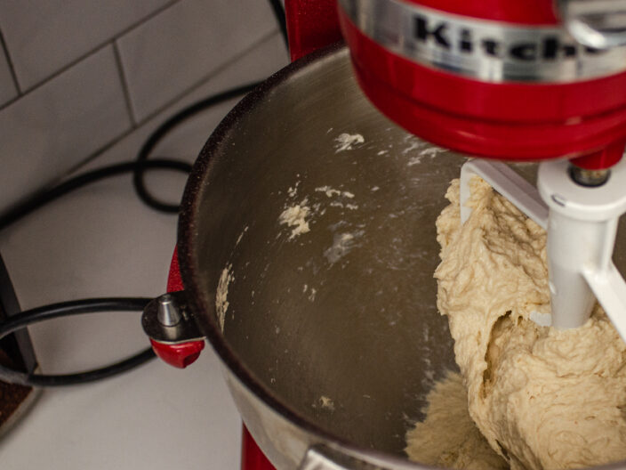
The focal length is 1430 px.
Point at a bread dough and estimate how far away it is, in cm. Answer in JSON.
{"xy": [532, 359], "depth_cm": 61.8}
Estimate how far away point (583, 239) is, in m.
0.488
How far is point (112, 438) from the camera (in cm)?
67.9
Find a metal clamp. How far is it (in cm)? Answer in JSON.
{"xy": [171, 319], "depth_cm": 53.3}
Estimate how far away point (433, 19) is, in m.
0.407
